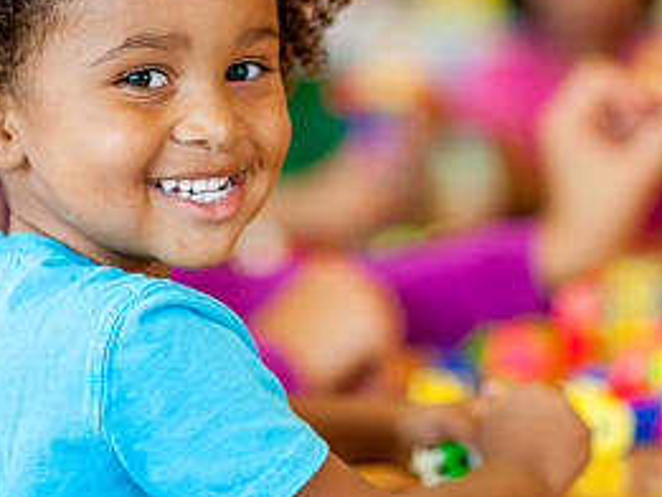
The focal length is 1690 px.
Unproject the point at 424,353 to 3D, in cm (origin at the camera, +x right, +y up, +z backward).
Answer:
(9, -10, -161)

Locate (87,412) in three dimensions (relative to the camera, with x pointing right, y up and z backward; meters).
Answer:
(-0.12, -0.08, -0.86)

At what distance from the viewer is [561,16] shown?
9.53 ft

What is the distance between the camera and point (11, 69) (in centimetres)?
95

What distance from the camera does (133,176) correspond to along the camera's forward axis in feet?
3.04

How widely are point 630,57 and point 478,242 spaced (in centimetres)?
125

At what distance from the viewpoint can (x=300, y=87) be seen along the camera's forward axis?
2.54 meters

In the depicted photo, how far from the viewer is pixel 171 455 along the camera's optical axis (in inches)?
33.6

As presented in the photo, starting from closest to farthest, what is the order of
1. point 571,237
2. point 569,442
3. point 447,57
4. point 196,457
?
point 196,457 → point 569,442 → point 571,237 → point 447,57

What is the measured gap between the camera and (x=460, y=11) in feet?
11.8

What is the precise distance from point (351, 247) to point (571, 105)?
31.1 inches

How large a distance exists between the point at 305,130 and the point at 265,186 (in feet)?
5.42

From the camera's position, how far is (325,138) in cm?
266

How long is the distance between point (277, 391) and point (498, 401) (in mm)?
235

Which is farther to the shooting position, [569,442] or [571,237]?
[571,237]

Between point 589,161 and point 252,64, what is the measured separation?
781mm

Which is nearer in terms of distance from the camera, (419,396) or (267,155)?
(267,155)

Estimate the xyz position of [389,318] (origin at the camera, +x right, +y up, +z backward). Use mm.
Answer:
(49, -58, -1420)

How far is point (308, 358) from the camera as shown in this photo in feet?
4.49

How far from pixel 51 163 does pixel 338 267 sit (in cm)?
62

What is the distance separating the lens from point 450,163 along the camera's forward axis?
8.96 feet

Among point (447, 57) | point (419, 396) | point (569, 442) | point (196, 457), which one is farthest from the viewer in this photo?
point (447, 57)

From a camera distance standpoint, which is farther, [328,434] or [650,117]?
[650,117]
